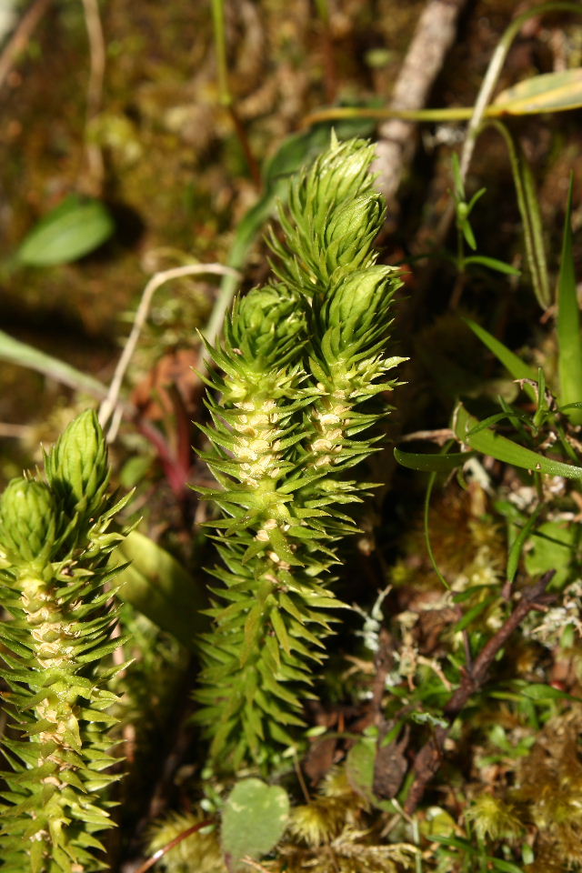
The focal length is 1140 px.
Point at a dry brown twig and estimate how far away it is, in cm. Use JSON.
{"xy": [470, 687], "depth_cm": 16.0}
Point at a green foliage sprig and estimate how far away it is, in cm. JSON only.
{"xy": [294, 448], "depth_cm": 15.0}
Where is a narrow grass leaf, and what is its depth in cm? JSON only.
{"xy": [506, 357], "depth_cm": 16.7}
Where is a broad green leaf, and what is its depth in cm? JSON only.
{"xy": [160, 587], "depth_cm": 17.5}
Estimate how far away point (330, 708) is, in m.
0.175
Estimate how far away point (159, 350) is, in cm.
22.6
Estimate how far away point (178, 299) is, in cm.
22.9
